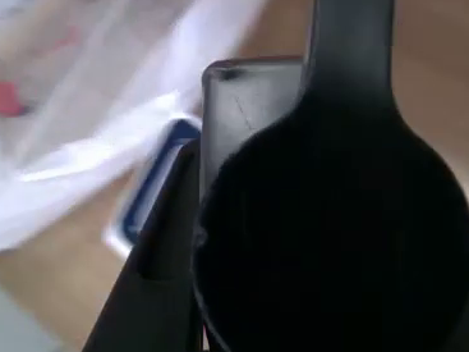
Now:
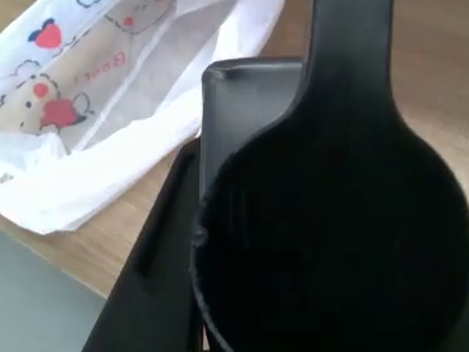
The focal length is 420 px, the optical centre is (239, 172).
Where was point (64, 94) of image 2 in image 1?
[8, 74]
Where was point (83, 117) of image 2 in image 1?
[28, 108]
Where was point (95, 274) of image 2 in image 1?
[32, 309]
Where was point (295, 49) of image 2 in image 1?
[287, 43]
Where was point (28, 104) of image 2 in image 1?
out of view
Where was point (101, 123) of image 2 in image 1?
[50, 118]
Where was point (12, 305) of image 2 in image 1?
hidden
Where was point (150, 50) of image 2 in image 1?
[106, 26]
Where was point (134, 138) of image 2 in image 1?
[64, 167]
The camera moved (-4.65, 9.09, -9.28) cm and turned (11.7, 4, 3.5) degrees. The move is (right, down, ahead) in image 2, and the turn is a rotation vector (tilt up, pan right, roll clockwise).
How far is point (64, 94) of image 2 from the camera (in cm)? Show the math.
Match in image 1: (8, 74)
Lens distortion: small
With the camera's turn undone = (8, 74) rotated by (-11.7, -4, -3.5) degrees = (-29, 175)
Shift in x = -29 - 64 = -93 px
Pixels from centre = -29 - 239 = -268 px
Depth = (focal length * move right - pixels from centre * move ahead) / shift = (420 * (-4.65) - (-268) * (-9.28)) / (-93) = (-1953 - 2487.04) / (-93) = -4440.04 / (-93) = 47.7 cm
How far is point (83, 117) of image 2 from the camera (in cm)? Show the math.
Match in image 1: (28, 108)
Lens distortion: small
With the camera's turn undone = (28, 108) rotated by (-11.7, -4, -3.5) degrees = (-9, 208)
Shift in x = -9 - 83 = -92 px
Pixels from centre = -9 - 239 = -248 px
Depth = (focal length * move right - pixels from centre * move ahead) / shift = (420 * (-4.65) - (-248) * (-9.28)) / (-92) = (-1953 - 2301.44) / (-92) = -4254.44 / (-92) = 46.2 cm
